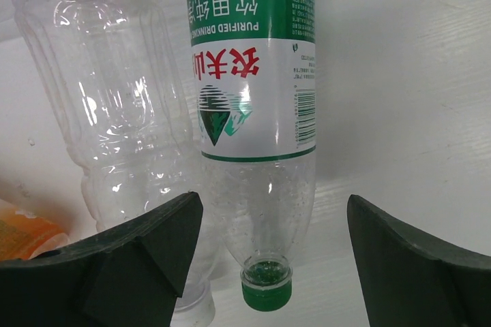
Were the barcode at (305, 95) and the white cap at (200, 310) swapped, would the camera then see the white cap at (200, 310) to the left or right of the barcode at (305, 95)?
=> right
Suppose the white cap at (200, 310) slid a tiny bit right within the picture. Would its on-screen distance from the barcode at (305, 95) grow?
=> no
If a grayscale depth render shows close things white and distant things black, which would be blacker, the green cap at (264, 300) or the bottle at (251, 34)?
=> the green cap
